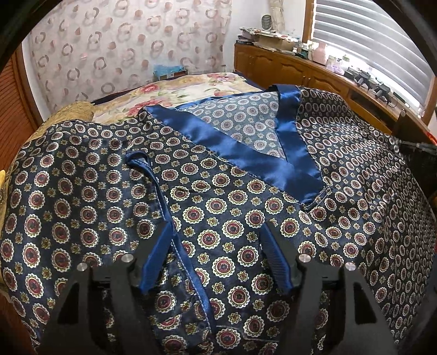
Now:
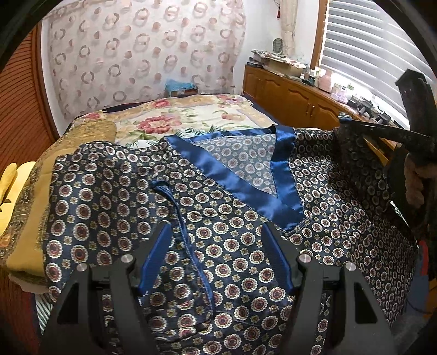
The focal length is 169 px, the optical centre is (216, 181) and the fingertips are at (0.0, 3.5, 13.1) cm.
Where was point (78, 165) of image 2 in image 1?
[40, 148]
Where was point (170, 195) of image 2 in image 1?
[149, 169]
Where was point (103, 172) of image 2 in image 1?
[65, 151]
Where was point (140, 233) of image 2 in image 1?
[110, 222]
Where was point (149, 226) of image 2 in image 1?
[122, 212]
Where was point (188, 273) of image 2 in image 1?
[172, 275]
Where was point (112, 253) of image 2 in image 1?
[71, 251]
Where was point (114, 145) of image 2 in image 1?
[85, 123]
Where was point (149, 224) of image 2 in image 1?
[122, 209]
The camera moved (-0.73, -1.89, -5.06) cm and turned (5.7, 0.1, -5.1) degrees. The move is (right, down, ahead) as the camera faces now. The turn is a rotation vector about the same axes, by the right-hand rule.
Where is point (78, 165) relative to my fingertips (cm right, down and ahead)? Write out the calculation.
In image 1: (40, 148)
Lens distortion: too large to triangulate
Estimated depth ~ 14.3 cm
Right of the camera ~ -15.7 cm
Down from the camera ~ -1.8 cm
Offset = (right, down, depth) - fingertips = (-15.7, -1.8, 14.3) - (0.0, 3.5, 13.1) = (-15.7, -5.3, 1.2) cm
Between the fingers? no
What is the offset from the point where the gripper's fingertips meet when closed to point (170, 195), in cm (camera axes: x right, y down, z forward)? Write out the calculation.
In image 1: (149, 169)
Lens distortion: too large to triangulate
Estimated depth ~ 19.8 cm
Right of the camera ~ -5.6 cm
Down from the camera ~ 1.6 cm
Offset = (right, down, depth) - fingertips = (-5.6, 1.6, 19.8) - (0.0, 3.5, 13.1) = (-5.6, -1.9, 6.7) cm
Between the fingers? no
